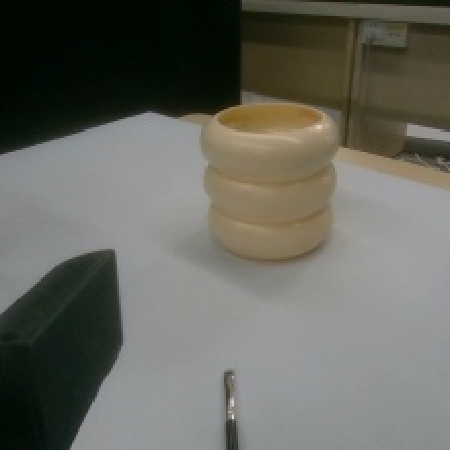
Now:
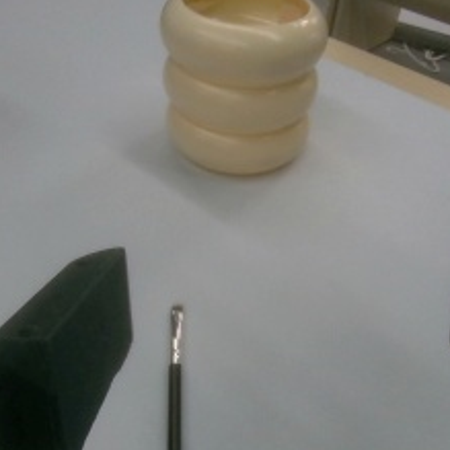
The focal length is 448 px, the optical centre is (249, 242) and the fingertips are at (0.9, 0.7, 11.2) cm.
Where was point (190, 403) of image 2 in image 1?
out of view
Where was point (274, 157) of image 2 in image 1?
[304, 241]
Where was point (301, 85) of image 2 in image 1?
[321, 178]
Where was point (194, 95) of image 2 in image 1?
[230, 193]
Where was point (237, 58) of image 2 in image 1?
[265, 158]
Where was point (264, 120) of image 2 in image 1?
[292, 208]
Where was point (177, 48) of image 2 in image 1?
[215, 157]
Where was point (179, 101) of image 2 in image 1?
[218, 200]
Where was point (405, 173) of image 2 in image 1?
[427, 247]
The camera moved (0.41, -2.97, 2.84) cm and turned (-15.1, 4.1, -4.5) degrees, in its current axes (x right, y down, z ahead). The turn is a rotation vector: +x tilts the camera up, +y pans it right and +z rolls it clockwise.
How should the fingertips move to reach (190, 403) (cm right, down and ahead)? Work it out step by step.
Match in image 1: out of view, so can't triangulate
Depth by eye ≈ 20.0 cm
Right of the camera = (x - centre x) * depth / focal length = (190 - 249) * 20.0 / 448 = -2.6 cm
Down from the camera = (y - centre y) * depth / focal length = (403 - 242) * 20.0 / 448 = 7.2 cm
From the fingertips = (right, down, depth) - fingertips = (-2.6, 7.2, 20.0) - (0.9, 0.7, 11.2) = (-3.5, 6.5, 8.8) cm
Between the fingers? no
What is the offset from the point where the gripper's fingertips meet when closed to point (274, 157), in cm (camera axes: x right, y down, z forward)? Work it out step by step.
Match in image 1: (304, 241)
Lens distortion: small
With the camera's turn undone = (304, 241) rotated by (15.1, -4.1, 4.5) degrees = (278, 124)
Disparity in y = 124 - 157 = -33 px
Pixels from centre = 124 - 242 = -118 px
Depth = (focal length * move down - pixels from centre * move ahead) / disparity = (448 * (-2.97) - (-118) * 2.84) / (-33) = (-1330.56 - (-335.12)) / (-33) = -995.44 / (-33) = 30.2 cm
Right of the camera = (x - centre x) * depth / focal length = (274 - 249) * 30.2 / 448 = 1.7 cm
Down from the camera = (y - centre y) * depth / focal length = (157 - 242) * 30.2 / 448 = -5.7 cm
From the fingertips = (right, down, depth) - fingertips = (1.7, -5.7, 30.2) - (0.9, 0.7, 11.2) = (0.8, -6.4, 19.0) cm
Between the fingers? no
